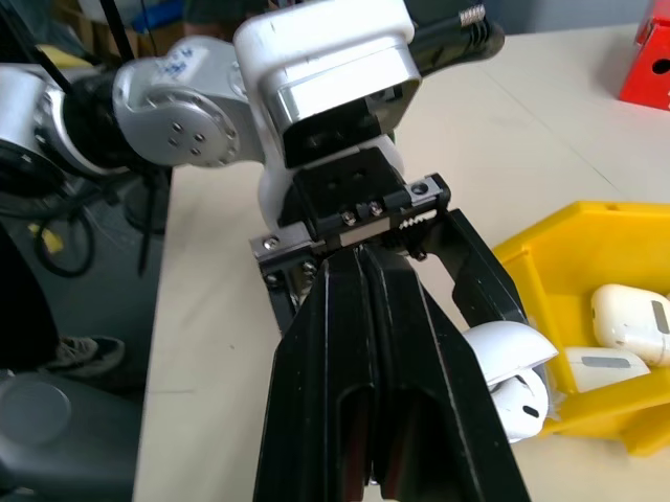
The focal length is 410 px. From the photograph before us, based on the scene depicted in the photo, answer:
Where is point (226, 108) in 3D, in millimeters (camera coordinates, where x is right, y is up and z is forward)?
(-50, 71, 203)

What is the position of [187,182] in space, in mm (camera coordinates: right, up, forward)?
(-134, 66, 390)

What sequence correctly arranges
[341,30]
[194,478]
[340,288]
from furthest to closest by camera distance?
[194,478] → [341,30] → [340,288]

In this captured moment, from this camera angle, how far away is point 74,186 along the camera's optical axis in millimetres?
268

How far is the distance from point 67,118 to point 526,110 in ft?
1.50

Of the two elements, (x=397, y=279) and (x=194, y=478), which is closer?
(x=397, y=279)

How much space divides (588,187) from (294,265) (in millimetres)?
343

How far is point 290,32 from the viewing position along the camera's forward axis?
0.328ft

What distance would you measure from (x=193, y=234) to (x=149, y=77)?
15.5 centimetres

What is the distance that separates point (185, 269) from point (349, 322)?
0.896 feet

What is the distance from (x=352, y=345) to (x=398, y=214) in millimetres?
90

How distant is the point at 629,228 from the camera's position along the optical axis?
24.3 centimetres

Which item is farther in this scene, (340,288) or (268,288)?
(268,288)

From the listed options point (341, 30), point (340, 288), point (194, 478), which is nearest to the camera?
point (340, 288)

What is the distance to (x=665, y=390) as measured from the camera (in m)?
0.17

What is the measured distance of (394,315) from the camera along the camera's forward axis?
0.07 meters

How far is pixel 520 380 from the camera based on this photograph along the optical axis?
106 mm

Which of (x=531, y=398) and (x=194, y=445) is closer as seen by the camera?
(x=531, y=398)

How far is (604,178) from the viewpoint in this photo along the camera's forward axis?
38.2 centimetres

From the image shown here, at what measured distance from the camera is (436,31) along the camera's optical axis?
13.7 cm

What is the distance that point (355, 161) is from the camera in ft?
0.49

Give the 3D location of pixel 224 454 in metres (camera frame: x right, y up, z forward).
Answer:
(-0.056, -0.110, 0.221)

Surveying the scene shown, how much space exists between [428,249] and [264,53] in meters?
0.10
